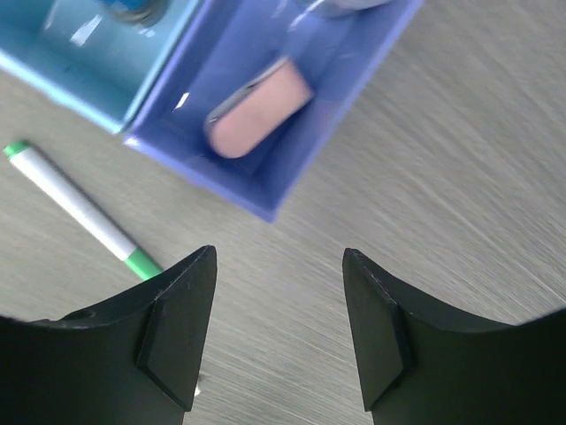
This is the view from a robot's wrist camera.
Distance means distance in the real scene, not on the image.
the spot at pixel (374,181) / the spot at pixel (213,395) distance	21.8 centimeters
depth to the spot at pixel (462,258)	28.5 centimeters
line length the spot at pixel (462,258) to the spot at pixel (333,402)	17.1 centimeters
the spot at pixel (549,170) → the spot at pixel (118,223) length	32.6 centimeters
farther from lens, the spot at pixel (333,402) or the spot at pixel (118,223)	The spot at pixel (333,402)
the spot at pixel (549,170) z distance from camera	27.1 centimeters
